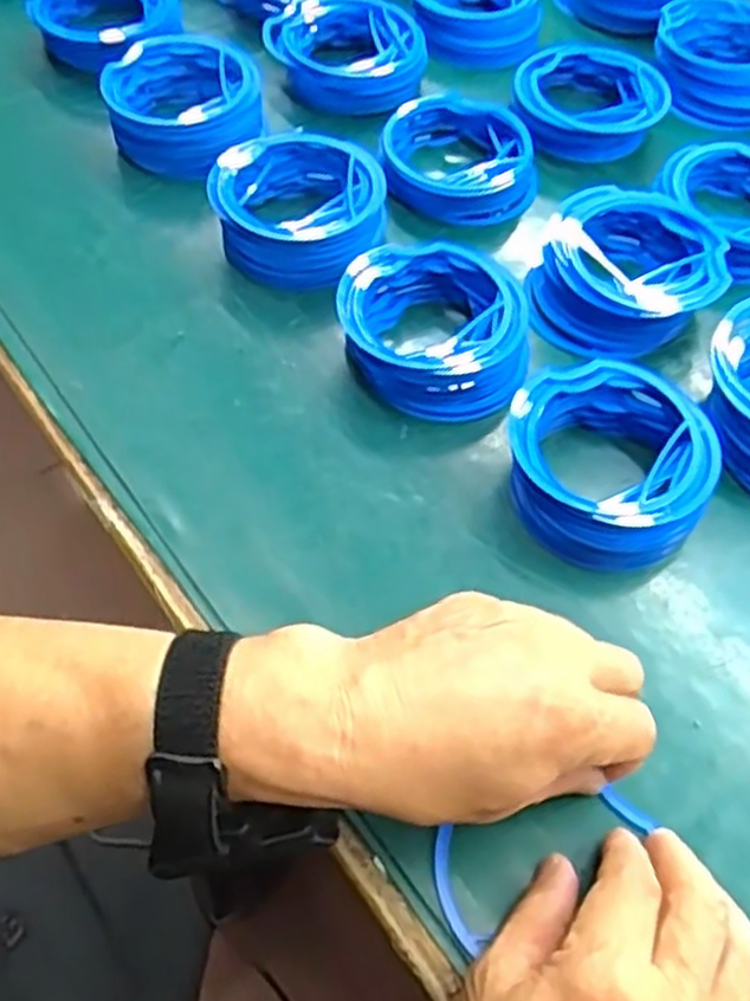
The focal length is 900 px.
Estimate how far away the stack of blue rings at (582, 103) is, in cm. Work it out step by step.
Endpoints: (512, 99), (671, 99)
True size: about 11.0 cm
Apparent size = 671 - 512 = 159 px
Depth = focal length * true size / apparent size = 900 * 11.0 / 159 = 62.3 cm
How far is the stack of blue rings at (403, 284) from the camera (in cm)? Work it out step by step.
Endpoints: (337, 317), (528, 317)
True size: about 10.6 cm
Apparent size = 528 - 337 = 191 px
Depth = focal length * true size / apparent size = 900 * 10.6 / 191 = 49.9 cm
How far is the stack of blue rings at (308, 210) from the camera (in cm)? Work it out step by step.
Endpoints: (207, 195), (386, 195)
True size: about 10.8 cm
Apparent size = 386 - 207 = 179 px
Depth = focal length * true size / apparent size = 900 * 10.8 / 179 = 54.3 cm
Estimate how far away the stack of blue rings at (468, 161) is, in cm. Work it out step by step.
Endpoints: (380, 162), (534, 162)
True size: about 10.0 cm
Apparent size = 534 - 380 = 154 px
Depth = focal length * true size / apparent size = 900 * 10.0 / 154 = 58.4 cm
